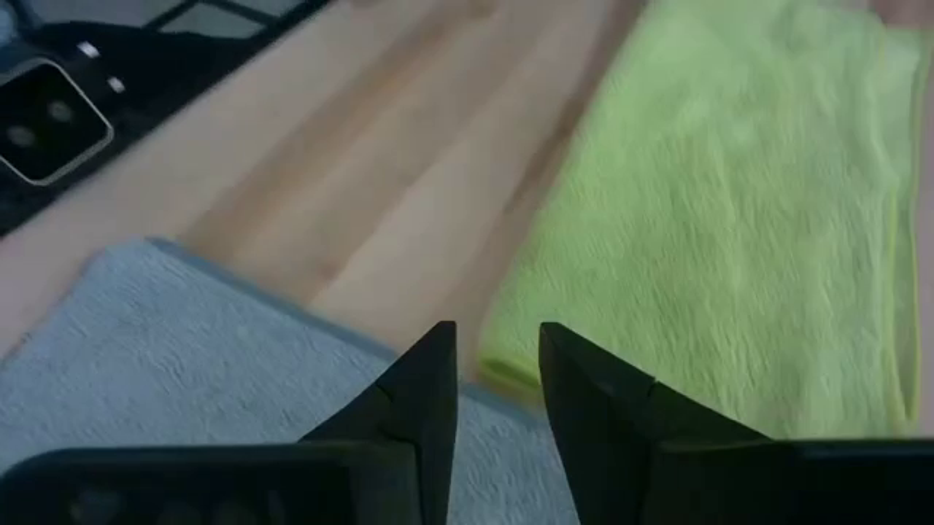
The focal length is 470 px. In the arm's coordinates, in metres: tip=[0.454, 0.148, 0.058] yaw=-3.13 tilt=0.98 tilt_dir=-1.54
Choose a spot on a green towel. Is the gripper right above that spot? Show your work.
Green towel: pixel (718, 253)
Spot straight below the gripper: (499, 428)
Offset right in the image: about 0.095 m
Offset up in the image: about 0.071 m
Image right, in the arm's axes = (cos(yaw), sin(yaw)) = (cos(-3.13), sin(-3.13)) = (-1.000, -0.012)
Image up, in the arm's axes = (-sin(yaw), cos(yaw)) = (0.012, -1.000)
Move = offset right * image right + offset up * image up = 0.095 * (-1.000, -0.012) + 0.071 * (0.012, -1.000) = (-0.094, -0.072) m
Target = tip + move = (0.454, 0.148) + (-0.094, -0.072) = (0.360, 0.076) m
Length of the move = sqrt((-0.094)^2 + (-0.072)^2) = 0.118 m
Lined up (within 0.02 m)? 0.118 >= 0.02, so no
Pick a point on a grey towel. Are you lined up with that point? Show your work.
Grey towel: pixel (170, 359)
Spot straight below the gripper: (499, 428)
Offset right in the image: about -0.124 m
Offset up in the image: about 0.024 m
Image right, in the arm's axes = (cos(yaw), sin(yaw)) = (cos(-3.13), sin(-3.13)) = (-1.000, -0.012)
Image up, in the arm's axes = (-sin(yaw), cos(yaw)) = (0.012, -1.000)
Move = offset right * image right + offset up * image up = -0.124 * (-1.000, -0.012) + 0.024 * (0.012, -1.000) = (0.124, -0.023) m
Target = tip + move = (0.454, 0.148) + (0.124, -0.023) = (0.578, 0.125) m
Length of the move = sqrt(0.124^2 + (-0.023)^2) = 0.126 m
Lined up (within 0.02 m)? 0.126 >= 0.02, so no
